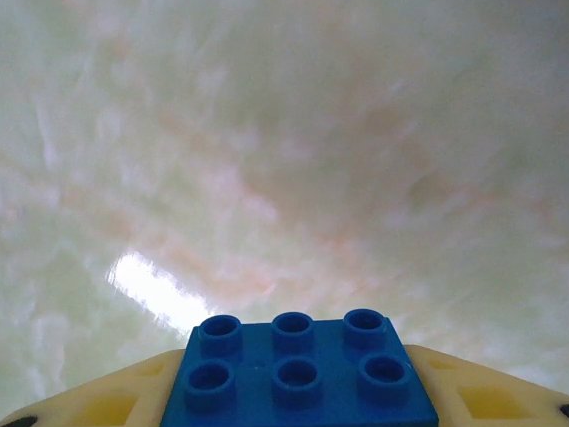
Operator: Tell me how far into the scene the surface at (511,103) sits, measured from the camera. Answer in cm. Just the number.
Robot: 17.5
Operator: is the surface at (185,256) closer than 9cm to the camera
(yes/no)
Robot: No.
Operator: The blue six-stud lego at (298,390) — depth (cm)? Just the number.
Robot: 6.6
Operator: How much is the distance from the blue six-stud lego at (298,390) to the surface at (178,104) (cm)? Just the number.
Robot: 15.1
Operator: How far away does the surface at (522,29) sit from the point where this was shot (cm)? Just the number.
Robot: 17.2
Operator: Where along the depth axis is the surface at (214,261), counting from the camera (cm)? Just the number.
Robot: 18.8
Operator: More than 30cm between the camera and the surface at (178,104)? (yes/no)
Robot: No.
